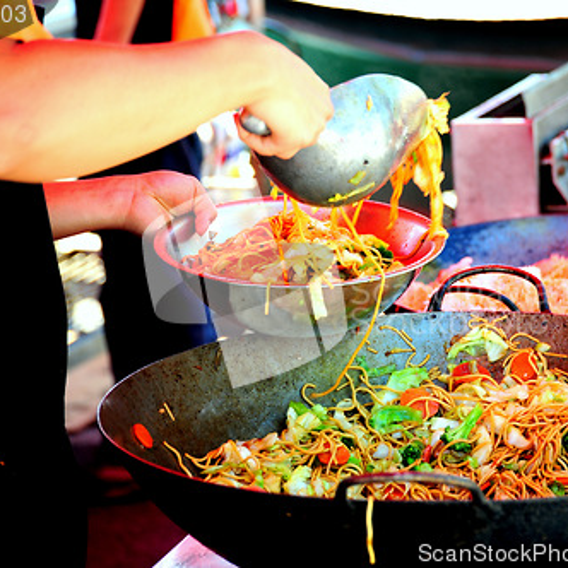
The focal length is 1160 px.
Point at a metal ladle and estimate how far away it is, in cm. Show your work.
Position in the image: (353, 142)
Endpoints: (281, 189), (425, 94)
Size in pixels = √((425 − 281)² + (189 − 94)²) = 173 px
Actual size ≈ 14.3 cm
Distance from the camera = focal length × actual size / size in pixels = 1160 × 14.3 / 173 = 95.9 cm
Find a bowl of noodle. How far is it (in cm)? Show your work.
Position in the image: (301, 266)
Endpoints: (161, 259), (442, 248)
Size in pixels = √((442 − 161)² + (259 − 248)²) = 281 px
Actual size ≈ 25.6 cm
Distance from the camera = focal length × actual size / size in pixels = 1160 × 25.6 / 281 = 105.7 cm
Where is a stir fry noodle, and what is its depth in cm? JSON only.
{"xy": [445, 428], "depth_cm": 110.7}
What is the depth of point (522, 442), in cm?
107.9
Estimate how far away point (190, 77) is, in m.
0.831
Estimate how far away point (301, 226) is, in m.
1.099
